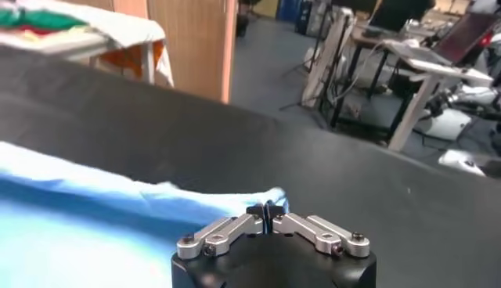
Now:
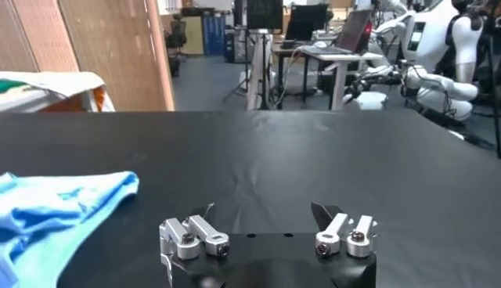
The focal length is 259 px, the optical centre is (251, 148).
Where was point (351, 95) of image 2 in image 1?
[429, 111]
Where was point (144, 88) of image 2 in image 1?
[206, 47]
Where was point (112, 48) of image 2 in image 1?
out of view
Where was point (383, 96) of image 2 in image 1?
[467, 119]
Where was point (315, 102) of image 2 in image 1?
[381, 104]
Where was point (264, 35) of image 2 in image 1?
[347, 17]
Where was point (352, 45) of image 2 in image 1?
[456, 55]
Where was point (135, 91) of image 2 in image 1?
[196, 48]
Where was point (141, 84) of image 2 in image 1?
[204, 41]
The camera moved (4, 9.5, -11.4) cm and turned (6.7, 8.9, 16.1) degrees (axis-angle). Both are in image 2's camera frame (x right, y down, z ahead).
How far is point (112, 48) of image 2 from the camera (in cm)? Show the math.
Match in image 1: out of view, so can't triangulate
Depth by eye: about 175.6 cm
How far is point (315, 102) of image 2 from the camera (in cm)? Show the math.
Match in image 1: (381, 104)
Lens distortion: small
Without the rotation = (381, 104) rotated by (-6.7, -8.9, -16.1) degrees = (321, 110)
Shift in y = 110 - 102 = 8 px, too small to triangulate
Depth by eye: about 331.4 cm
